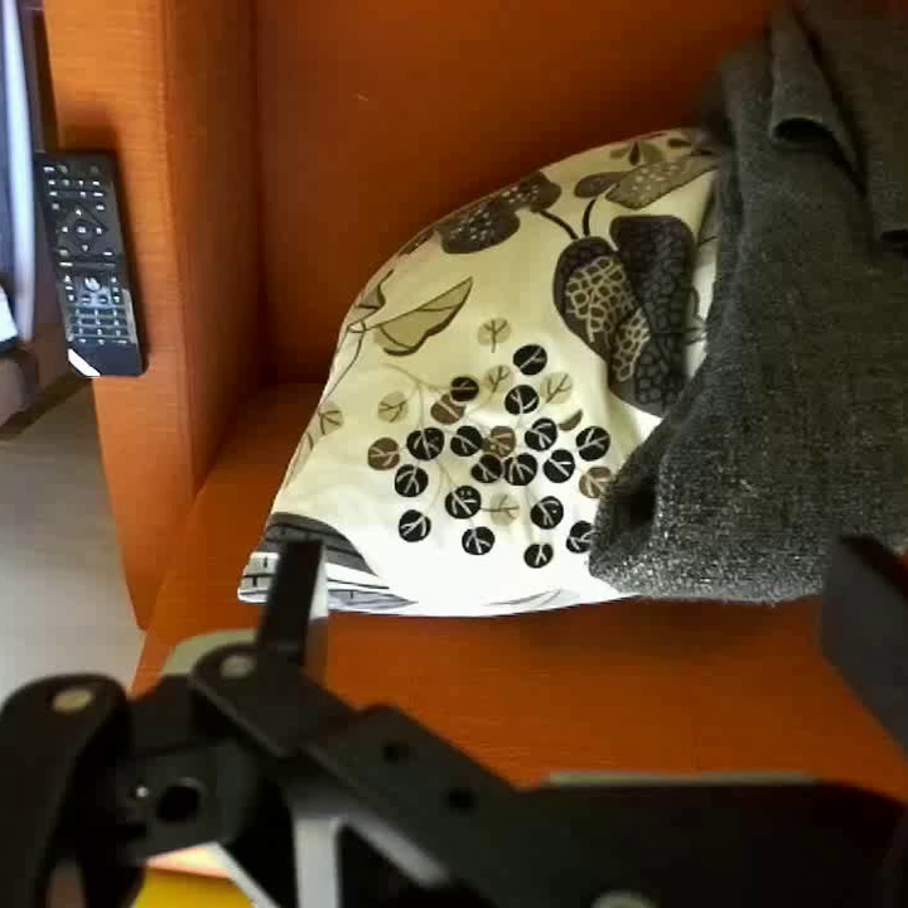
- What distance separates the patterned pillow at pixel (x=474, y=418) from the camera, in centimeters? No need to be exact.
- ~56 centimeters
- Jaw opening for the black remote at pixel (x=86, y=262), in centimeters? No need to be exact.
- ~6 centimeters
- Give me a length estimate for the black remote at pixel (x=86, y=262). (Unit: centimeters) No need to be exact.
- ~16 centimeters
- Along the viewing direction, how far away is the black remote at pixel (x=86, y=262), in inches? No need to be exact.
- ~25 inches
